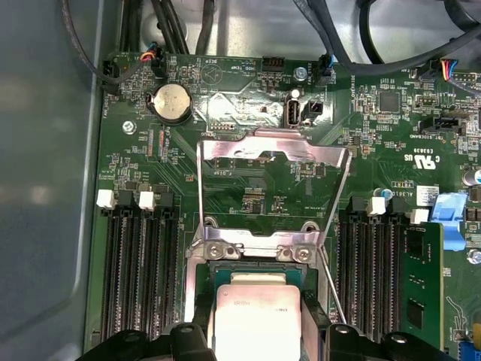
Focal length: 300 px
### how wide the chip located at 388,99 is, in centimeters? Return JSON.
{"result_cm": 1.1}

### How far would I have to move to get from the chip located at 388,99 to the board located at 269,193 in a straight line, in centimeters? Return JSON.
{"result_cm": 8.7}

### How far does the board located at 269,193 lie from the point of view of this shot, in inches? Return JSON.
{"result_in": 6.5}

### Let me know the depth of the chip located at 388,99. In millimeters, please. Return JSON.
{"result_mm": 169}

